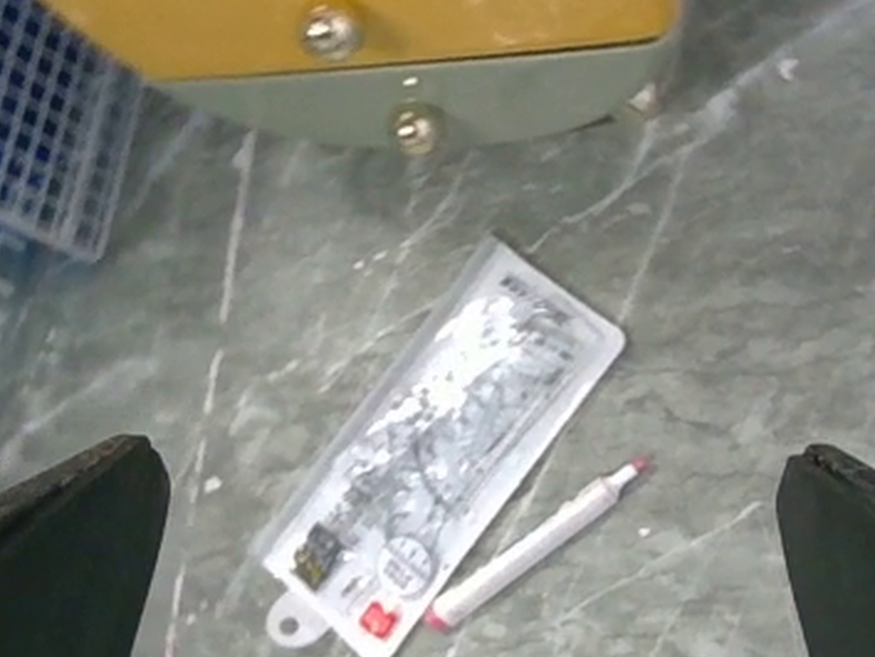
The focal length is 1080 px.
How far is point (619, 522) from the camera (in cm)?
43.2
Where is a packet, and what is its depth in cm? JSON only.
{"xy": [446, 450], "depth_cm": 45.9}
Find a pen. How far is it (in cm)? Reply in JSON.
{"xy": [535, 537], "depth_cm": 43.4}
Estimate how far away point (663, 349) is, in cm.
44.4
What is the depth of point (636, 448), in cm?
43.8
